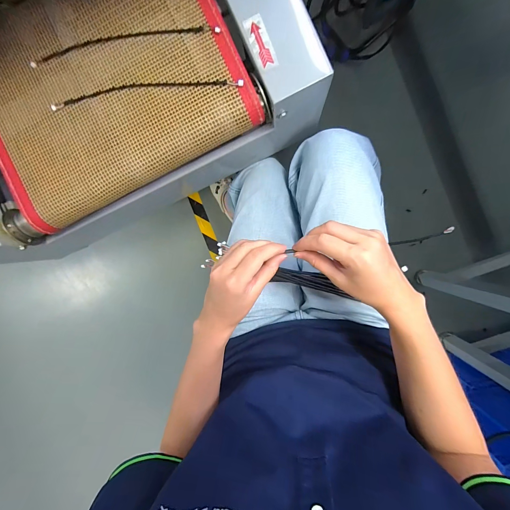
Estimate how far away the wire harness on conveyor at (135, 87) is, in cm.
36.7
